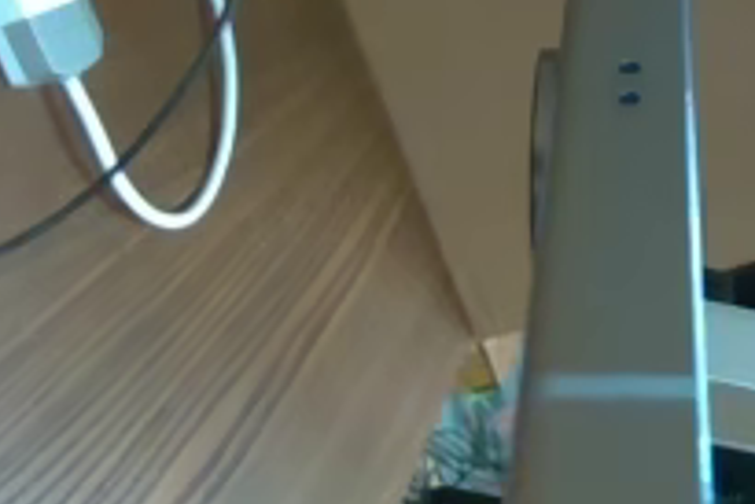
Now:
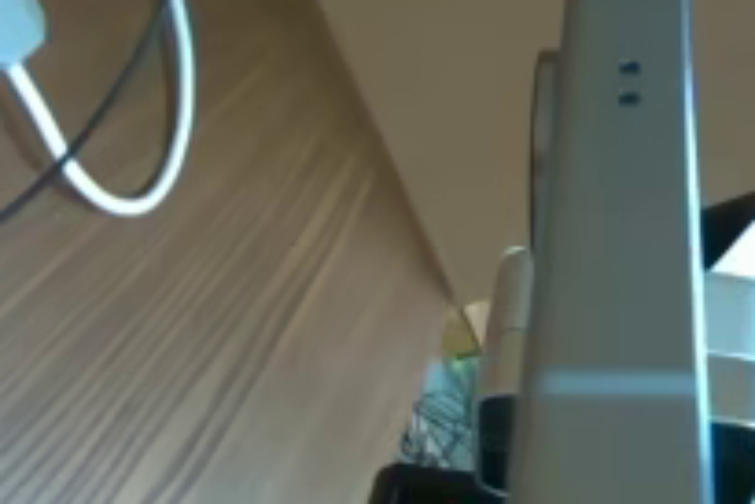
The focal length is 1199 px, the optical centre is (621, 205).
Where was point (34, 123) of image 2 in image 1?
[87, 134]
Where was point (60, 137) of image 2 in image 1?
[110, 150]
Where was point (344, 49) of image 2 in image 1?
[379, 81]
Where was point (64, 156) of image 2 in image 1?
[113, 168]
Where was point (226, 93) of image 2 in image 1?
[266, 118]
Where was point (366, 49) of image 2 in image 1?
[401, 82]
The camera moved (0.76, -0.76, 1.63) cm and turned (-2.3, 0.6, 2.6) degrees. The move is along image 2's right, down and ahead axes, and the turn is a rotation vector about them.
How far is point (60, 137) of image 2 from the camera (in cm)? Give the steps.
In image 1: (110, 150)
Lens distortion: small
With the camera's turn undone = (110, 150) rotated by (2.3, -0.6, -2.6) degrees = (91, 125)
Disparity in x = 91 − 60 = 31 px
Pixels from centre = 91 − 621 = -530 px
Depth = (focal length × move right − pixels from centre × move ahead) ÷ disparity = (1199 × 0.76 − (-530) × 1.63) ÷ 31 = (911.24 − (-863.9)) ÷ 31 = 1775.14 ÷ 31 = 57.3 cm
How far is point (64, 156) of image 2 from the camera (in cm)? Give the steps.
In image 1: (113, 168)
Lens distortion: small
With the camera's turn undone = (113, 168) rotated by (2.3, -0.6, -2.6) degrees = (95, 143)
Disparity in x = 95 − 64 = 31 px
Pixels from centre = 95 − 621 = -526 px
Depth = (focal length × move right − pixels from centre × move ahead) ÷ disparity = (1199 × 0.76 − (-526) × 1.63) ÷ 31 = (911.24 − (-857.38)) ÷ 31 = 1768.62 ÷ 31 = 57.1 cm
